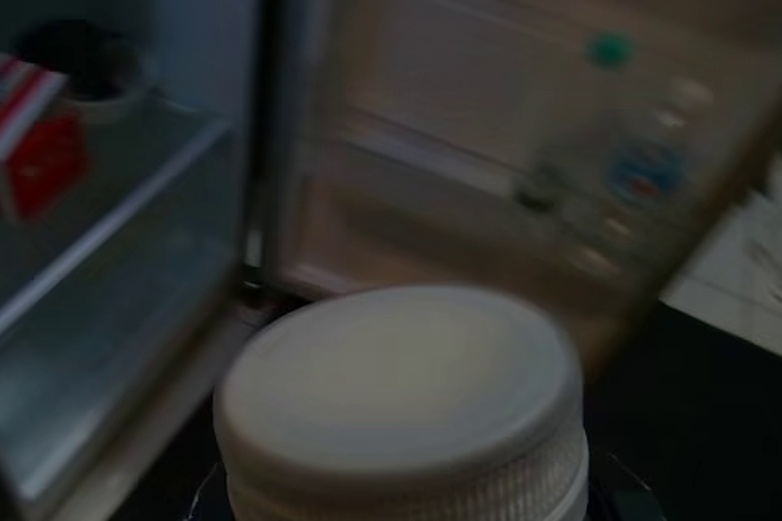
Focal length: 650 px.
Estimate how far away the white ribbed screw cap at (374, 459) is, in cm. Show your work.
True size ≈ 3.6 cm
Edges: (230, 488), (579, 418)
Size in the image = √((579 - 230)² + (488 - 418)²) = 356 px
Depth = focal length × true size / size in the image = 650 × 3.6 / 356 = 6.6 cm
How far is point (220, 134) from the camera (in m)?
0.606
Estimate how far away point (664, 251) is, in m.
0.513
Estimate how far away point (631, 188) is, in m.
0.489
